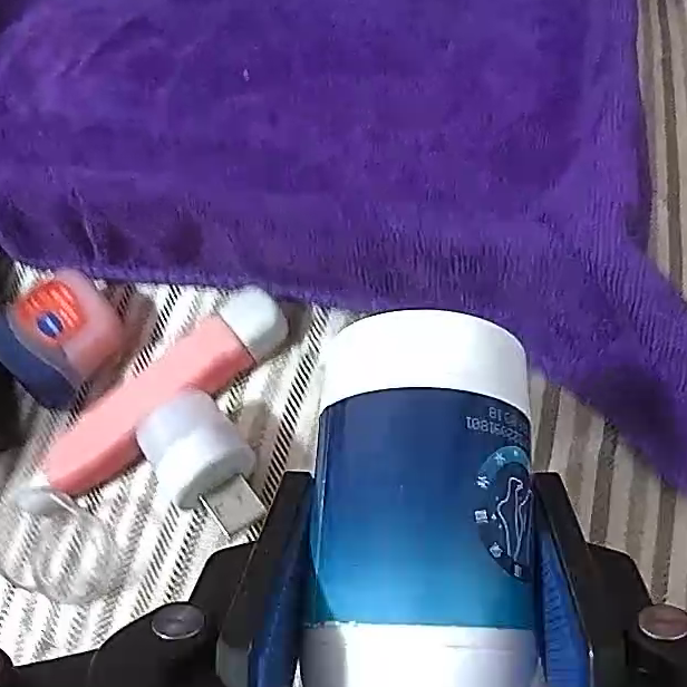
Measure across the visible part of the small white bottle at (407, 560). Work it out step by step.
True span ≈ 3.1 cm
Edge pixels: (310, 558), (535, 563)
Span in pixels = √((535 - 310)² + (563 - 558)²) = 225 px
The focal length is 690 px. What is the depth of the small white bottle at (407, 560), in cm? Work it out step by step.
Depth = focal length · true span / span in pixels = 690 · 3.1 / 225 = 9.5 cm
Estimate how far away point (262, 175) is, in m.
0.211
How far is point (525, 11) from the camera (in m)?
0.249
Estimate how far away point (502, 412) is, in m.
0.101
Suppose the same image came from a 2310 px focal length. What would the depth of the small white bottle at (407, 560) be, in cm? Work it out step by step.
Depth = focal length · true span / span in pixels = 2310 · 3.1 / 225 = 31.8 cm
